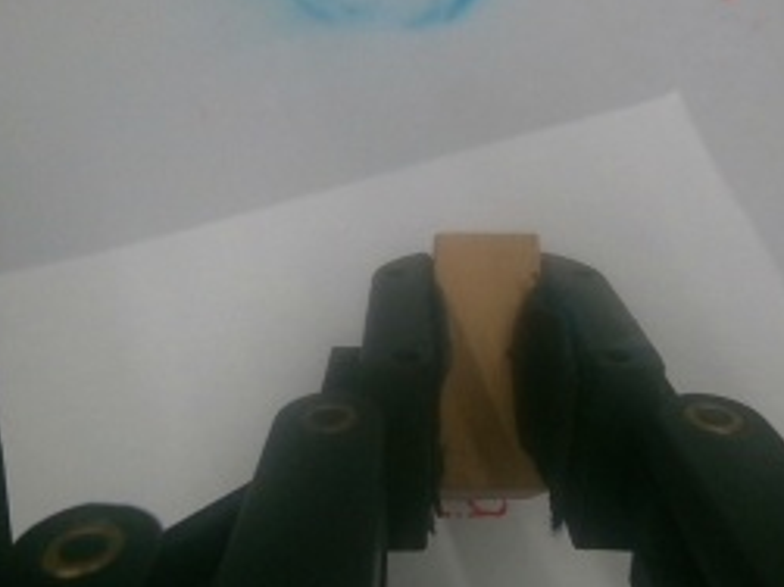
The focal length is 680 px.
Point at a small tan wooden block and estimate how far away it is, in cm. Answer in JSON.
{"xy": [485, 373], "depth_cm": 9.6}
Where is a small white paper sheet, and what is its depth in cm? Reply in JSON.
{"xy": [220, 341], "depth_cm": 12.9}
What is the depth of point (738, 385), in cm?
12.6
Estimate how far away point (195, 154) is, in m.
0.14
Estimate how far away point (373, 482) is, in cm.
6.4
